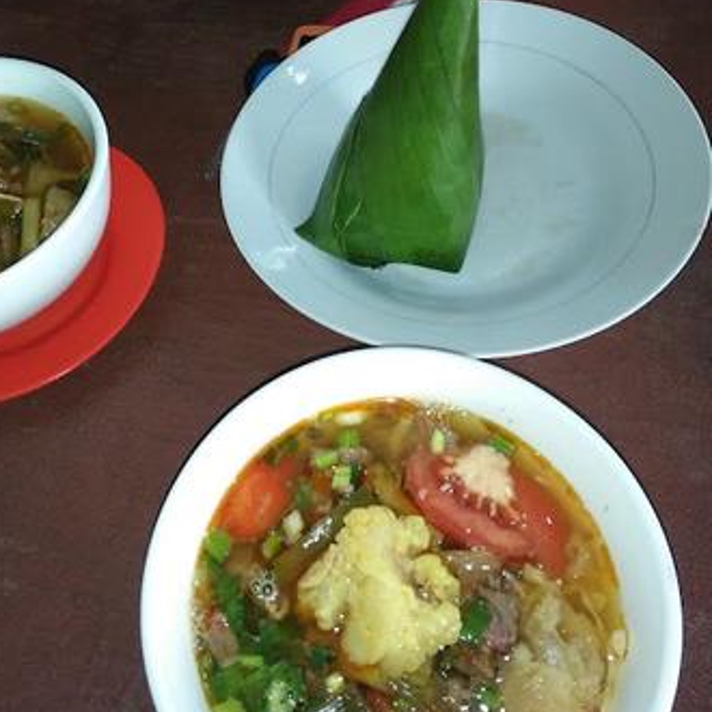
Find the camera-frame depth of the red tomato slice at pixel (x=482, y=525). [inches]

20.2 inches.

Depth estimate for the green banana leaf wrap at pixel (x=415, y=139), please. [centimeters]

60.1 centimeters, roughly.

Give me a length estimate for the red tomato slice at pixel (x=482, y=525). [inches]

Approximately 2.3 inches.

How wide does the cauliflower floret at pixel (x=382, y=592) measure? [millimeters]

I'd say 43 millimeters.

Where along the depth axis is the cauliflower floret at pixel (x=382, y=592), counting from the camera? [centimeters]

It's roughly 48.6 centimeters from the lens.

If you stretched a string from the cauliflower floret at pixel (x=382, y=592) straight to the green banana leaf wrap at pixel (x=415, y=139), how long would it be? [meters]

0.187 meters

